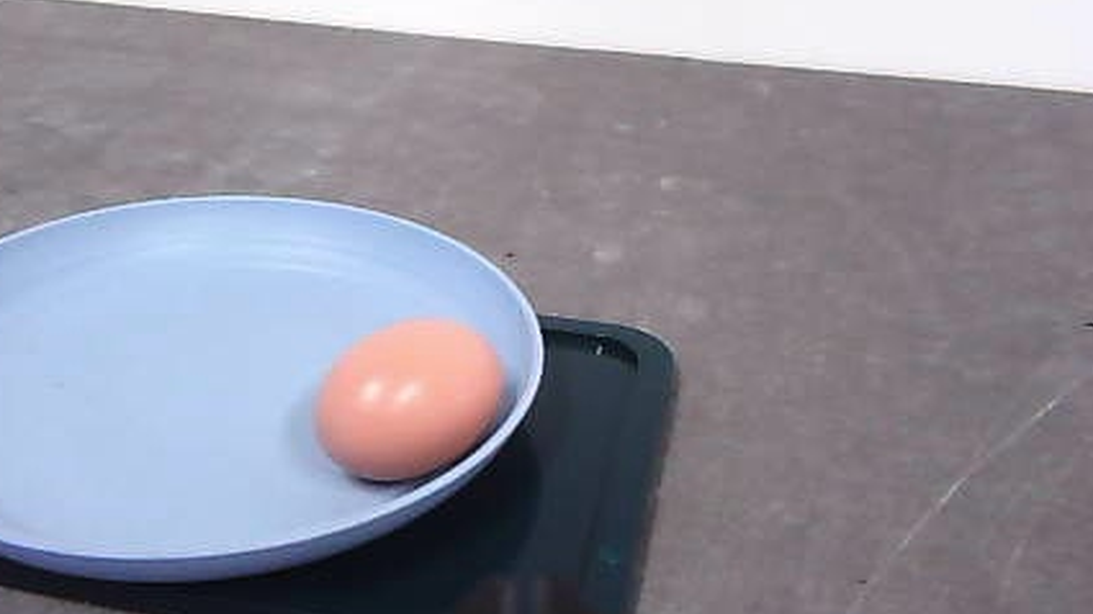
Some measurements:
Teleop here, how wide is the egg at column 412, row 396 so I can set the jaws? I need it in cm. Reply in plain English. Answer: For the egg at column 412, row 396, the width is 5.1 cm.
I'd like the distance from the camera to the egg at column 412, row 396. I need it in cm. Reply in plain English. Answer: Along the camera's viewing axis, the egg at column 412, row 396 is 31.9 cm out.
